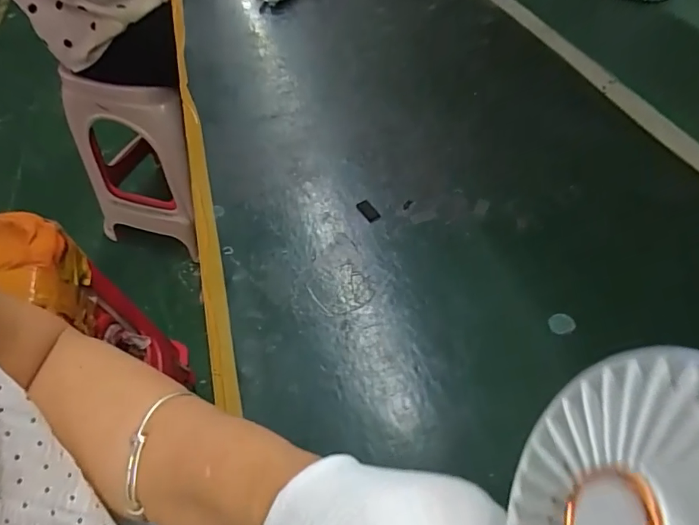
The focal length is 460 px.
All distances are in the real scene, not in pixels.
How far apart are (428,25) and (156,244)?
92.5cm

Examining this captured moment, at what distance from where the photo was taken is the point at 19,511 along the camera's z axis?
198 mm

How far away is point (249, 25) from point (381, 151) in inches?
12.66

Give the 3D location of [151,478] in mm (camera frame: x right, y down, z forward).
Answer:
(-98, 107, 229)

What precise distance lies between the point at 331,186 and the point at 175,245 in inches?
36.81

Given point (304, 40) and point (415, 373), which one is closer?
point (415, 373)

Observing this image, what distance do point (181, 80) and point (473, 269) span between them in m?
0.376

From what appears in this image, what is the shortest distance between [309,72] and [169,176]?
687 millimetres

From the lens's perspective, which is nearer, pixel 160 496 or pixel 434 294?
pixel 160 496

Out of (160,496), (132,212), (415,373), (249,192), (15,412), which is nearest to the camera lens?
(15,412)

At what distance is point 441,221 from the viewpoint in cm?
37.4

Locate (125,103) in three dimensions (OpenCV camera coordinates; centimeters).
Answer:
(-47.0, -33.4, 97.1)

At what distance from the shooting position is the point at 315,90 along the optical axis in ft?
1.659

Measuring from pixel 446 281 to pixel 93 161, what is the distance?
111.3 cm

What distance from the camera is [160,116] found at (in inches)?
38.94

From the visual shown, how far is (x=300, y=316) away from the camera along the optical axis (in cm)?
32.3

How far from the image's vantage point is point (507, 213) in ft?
1.217

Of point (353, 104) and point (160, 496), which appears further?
point (353, 104)

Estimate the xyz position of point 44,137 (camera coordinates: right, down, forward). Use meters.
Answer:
(-1.033, -0.424, 1.568)

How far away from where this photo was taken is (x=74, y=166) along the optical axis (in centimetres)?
156.9

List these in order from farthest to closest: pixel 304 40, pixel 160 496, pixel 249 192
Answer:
pixel 304 40 → pixel 249 192 → pixel 160 496

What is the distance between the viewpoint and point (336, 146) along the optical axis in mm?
440

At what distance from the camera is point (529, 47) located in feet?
1.585
